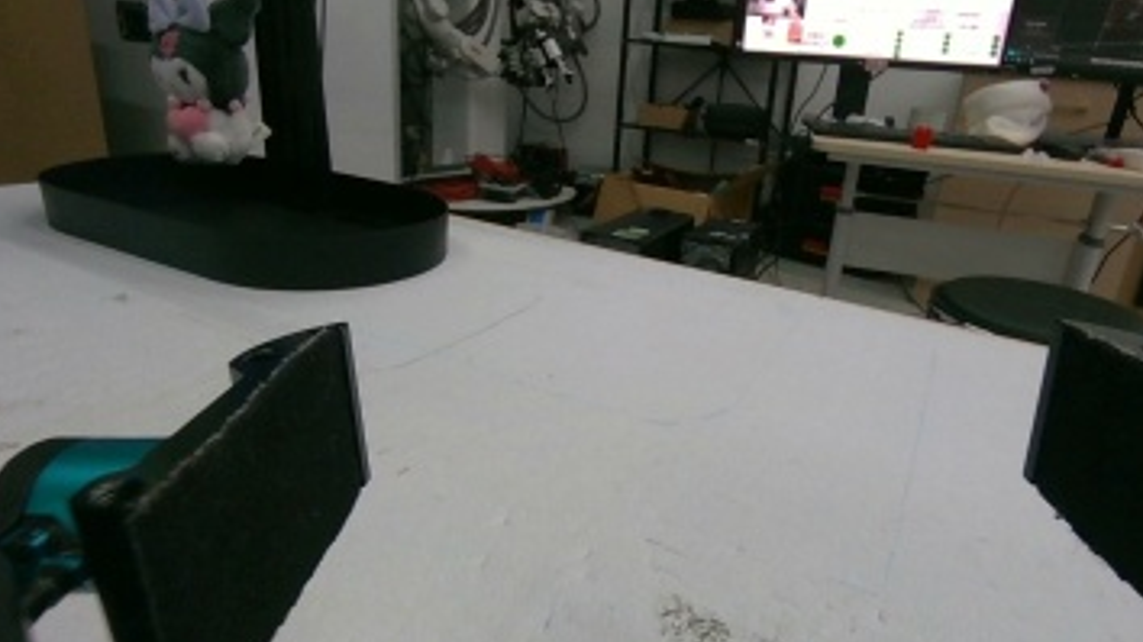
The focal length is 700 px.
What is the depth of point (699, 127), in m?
3.10
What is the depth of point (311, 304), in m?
0.36
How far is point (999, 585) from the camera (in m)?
0.20
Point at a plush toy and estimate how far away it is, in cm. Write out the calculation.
Location: (198, 62)
Endpoints: (204, 4), (216, 161)
Size in pixels = √((216 − 204)² + (161 − 4)²) = 157 px
True size ≈ 10.8 cm
Distance = focal length × true size / size in pixels = 700 × 10.8 / 157 = 48.2 cm
